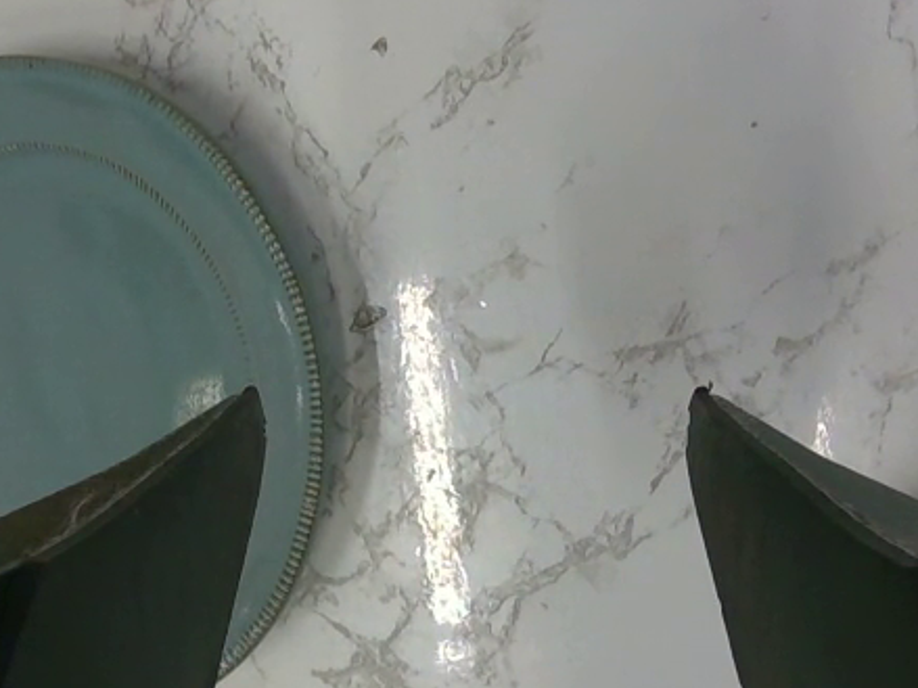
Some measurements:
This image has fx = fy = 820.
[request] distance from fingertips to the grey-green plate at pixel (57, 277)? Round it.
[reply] 20 centimeters
